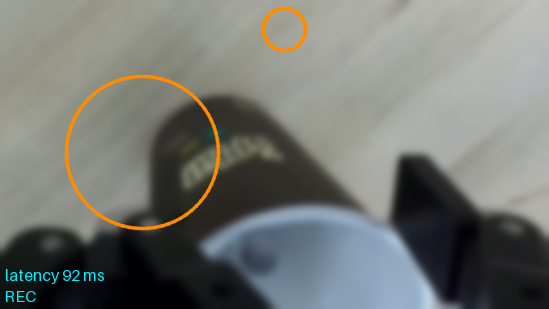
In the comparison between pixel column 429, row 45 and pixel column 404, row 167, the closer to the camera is pixel column 404, row 167.
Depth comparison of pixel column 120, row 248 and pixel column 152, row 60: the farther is pixel column 152, row 60.
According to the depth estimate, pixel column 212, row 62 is 25.6 cm from the camera.
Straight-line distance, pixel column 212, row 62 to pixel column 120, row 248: 14.9 cm.
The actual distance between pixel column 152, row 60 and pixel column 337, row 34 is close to 7.9 cm.
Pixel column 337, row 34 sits 26.7 cm from the camera.
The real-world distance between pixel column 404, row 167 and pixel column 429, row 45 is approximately 12.9 cm.
